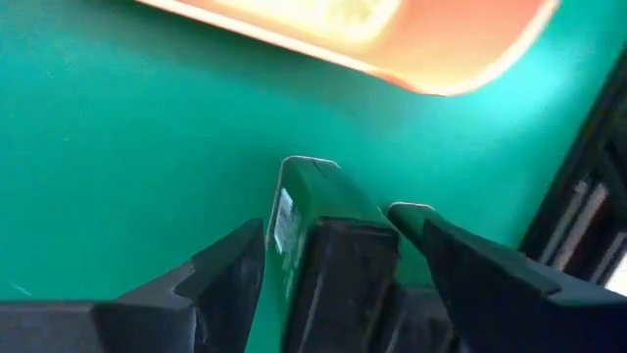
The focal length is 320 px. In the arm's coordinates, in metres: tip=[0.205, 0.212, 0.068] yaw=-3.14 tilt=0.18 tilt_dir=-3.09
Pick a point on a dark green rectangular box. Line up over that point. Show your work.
Dark green rectangular box: pixel (318, 235)
Where the gripper would land: (349, 232)
Gap right in the image ≈ -0.012 m
Gap up in the image ≈ 0.005 m
Image right, in the arm's axes = (cos(yaw), sin(yaw)) = (cos(-3.14), sin(-3.14)) = (-1.000, -0.002)
Image up, in the arm's axes = (-sin(yaw), cos(yaw)) = (0.002, -1.000)
Move = gap right × image right + gap up × image up = -0.012 × (-1.000, -0.002) + 0.005 × (0.002, -1.000) = (0.012, -0.005) m
New position = tip + move = (0.205, 0.212) + (0.012, -0.005) = (0.217, 0.207) m
Distance to move = √(0.012² + (-0.005)²) = 0.013 m
Lined up to begin with (within 0.02 m)? 0.013 < 0.02, so yes
